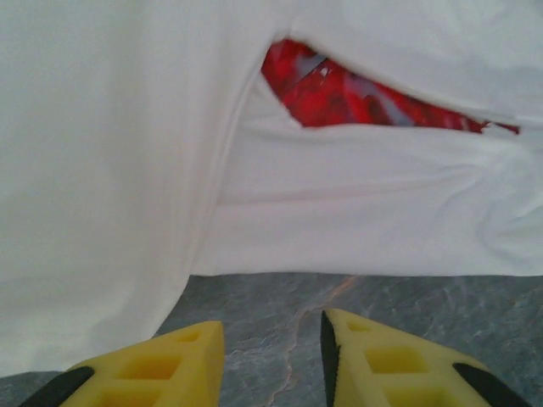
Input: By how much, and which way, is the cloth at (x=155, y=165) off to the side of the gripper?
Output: 2.5 inches left.
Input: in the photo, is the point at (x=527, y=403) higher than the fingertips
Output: No.
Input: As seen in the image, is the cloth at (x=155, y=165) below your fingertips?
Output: No.
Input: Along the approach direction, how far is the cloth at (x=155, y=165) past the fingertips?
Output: 4.1 inches.
